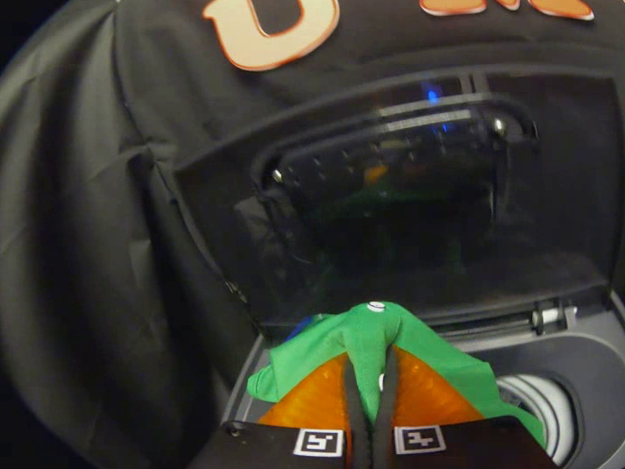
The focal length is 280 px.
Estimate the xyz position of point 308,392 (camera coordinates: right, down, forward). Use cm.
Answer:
(-0.5, 7.6, 10.2)

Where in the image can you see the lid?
(407, 199)

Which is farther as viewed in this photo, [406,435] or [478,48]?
[478,48]

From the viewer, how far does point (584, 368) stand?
0.511 feet

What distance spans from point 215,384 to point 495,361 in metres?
0.731

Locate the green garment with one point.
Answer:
(372, 339)

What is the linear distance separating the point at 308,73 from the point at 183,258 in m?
0.572

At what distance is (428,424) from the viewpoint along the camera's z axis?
0.069 meters

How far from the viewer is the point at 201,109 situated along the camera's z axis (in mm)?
607

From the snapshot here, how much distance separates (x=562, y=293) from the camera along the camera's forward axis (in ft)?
0.625

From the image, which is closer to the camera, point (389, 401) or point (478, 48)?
point (389, 401)

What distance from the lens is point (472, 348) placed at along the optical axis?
0.238 meters

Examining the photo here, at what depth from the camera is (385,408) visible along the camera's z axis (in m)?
0.084

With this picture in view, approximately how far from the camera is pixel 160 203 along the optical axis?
0.617 m

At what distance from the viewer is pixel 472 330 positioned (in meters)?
0.244

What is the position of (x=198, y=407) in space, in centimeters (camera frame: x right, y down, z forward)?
(-33.9, 51.6, 56.3)

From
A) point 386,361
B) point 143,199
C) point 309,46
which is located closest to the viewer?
point 386,361

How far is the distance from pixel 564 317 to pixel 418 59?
1.699 ft

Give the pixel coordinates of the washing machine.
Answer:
[591, 401]

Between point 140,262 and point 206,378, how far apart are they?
39.4 cm
